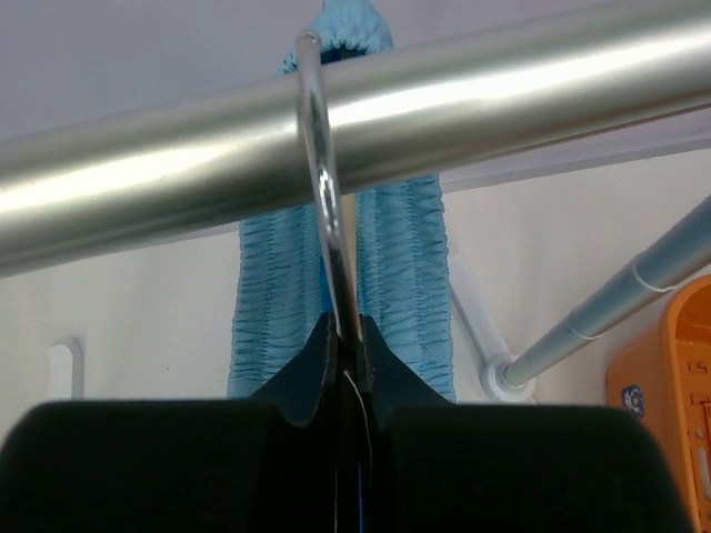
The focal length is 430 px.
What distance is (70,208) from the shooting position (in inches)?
4.22

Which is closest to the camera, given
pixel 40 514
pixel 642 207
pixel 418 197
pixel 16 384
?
pixel 40 514

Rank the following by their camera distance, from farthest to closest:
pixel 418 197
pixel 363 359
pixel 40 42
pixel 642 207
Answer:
1. pixel 642 207
2. pixel 40 42
3. pixel 418 197
4. pixel 363 359

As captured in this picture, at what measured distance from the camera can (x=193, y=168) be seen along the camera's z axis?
105 mm

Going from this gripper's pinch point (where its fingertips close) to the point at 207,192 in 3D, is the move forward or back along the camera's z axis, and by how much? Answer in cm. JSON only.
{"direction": "back", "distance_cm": 4.2}

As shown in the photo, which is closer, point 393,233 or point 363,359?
point 363,359

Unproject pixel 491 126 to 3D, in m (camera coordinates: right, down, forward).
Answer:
(0.035, -0.037, 0.112)

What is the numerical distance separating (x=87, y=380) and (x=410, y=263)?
1.745 feet

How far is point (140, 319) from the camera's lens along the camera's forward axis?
1.889 feet

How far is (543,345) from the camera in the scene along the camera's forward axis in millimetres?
334

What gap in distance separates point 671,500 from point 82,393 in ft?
2.094

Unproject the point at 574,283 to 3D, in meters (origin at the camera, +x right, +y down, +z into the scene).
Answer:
(0.282, 0.017, 0.558)

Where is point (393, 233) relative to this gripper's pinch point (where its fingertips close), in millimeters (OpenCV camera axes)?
(17, -35, 35)

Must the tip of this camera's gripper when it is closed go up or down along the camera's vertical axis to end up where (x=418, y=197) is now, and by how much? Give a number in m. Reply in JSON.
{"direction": "up", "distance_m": 0.050}

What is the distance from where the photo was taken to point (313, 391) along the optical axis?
0.269ft

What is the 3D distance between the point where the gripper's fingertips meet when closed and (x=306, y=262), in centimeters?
3.6

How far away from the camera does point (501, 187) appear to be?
62.9cm

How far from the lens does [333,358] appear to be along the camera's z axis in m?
0.102

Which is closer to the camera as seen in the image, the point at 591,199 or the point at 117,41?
the point at 117,41

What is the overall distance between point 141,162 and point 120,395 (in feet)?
1.721

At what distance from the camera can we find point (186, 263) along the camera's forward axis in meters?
0.608

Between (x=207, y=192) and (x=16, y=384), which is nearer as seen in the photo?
(x=207, y=192)

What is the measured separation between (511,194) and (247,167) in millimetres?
579

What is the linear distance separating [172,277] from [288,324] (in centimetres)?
48.8

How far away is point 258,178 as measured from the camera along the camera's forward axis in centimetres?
10.8

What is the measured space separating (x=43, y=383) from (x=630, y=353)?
689mm

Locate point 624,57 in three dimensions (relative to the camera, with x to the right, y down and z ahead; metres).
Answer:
(0.067, -0.053, 0.106)
